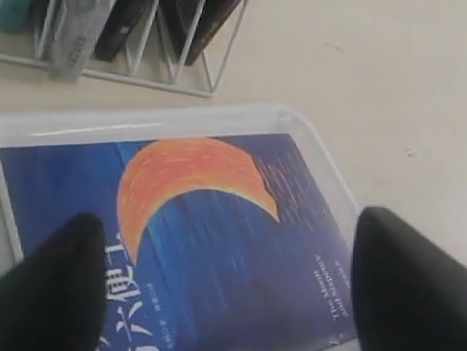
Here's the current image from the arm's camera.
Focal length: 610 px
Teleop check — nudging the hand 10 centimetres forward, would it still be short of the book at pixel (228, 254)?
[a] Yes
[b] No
[a]
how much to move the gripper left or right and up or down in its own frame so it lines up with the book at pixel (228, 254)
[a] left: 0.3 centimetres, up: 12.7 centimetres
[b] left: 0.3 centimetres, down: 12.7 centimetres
[b]
